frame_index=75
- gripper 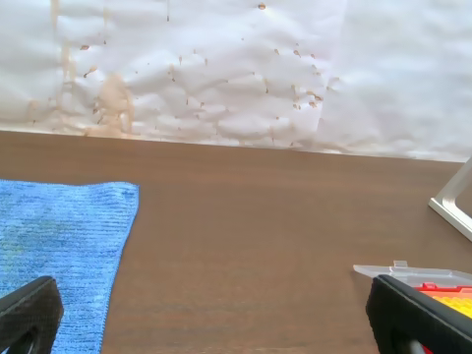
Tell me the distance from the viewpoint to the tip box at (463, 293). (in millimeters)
around 265 mm
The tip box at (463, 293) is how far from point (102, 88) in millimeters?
around 570 mm
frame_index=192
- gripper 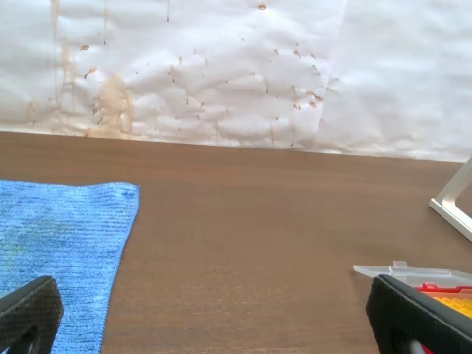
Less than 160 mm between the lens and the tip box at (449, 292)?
no
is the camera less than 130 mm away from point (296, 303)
no
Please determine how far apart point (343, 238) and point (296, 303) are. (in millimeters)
around 141 mm
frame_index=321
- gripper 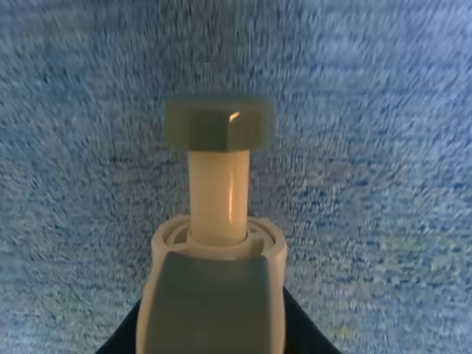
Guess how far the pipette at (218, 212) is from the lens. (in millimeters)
around 79 mm
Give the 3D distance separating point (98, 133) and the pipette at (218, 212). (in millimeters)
around 63 mm
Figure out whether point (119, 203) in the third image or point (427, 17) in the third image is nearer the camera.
point (427, 17) in the third image
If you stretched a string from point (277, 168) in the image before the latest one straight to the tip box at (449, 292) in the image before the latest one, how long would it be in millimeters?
around 304 mm
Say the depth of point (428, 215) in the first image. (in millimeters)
around 514 mm
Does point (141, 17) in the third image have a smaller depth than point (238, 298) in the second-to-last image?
yes
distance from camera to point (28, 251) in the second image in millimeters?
around 312 mm
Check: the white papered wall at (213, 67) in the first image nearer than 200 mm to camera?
no
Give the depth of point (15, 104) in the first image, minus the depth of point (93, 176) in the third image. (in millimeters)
424 mm
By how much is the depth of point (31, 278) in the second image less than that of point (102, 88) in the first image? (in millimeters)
272 mm
